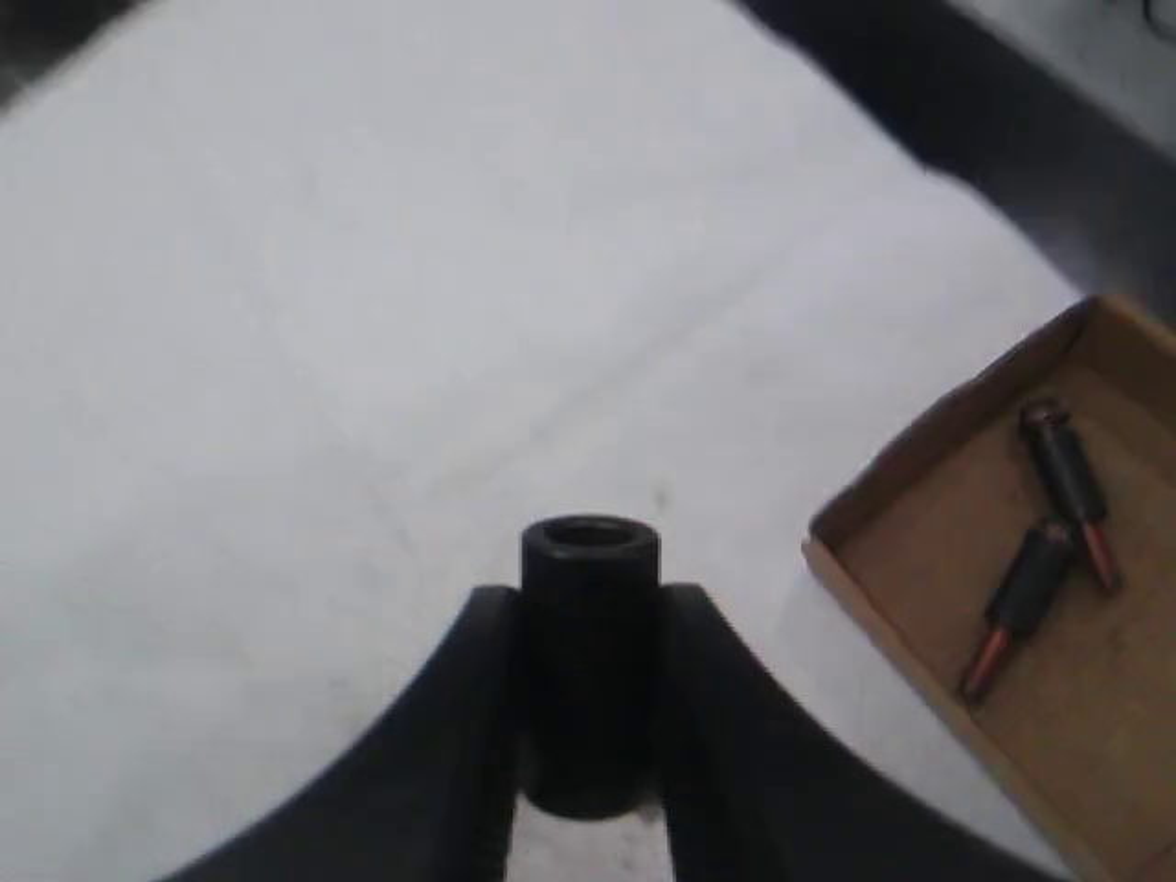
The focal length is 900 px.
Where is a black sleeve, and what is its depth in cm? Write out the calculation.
Location: (588, 644)
Edge pixels: (589, 515), (589, 818)
Apparent size = 818 - 515 = 303 px
Actual size ≈ 3.7 cm
Depth = focal length × actual size / apparent size = 900 × 3.7 / 303 = 11.0 cm
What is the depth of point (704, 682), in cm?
9.0
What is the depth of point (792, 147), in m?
0.439
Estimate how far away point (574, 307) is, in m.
0.435
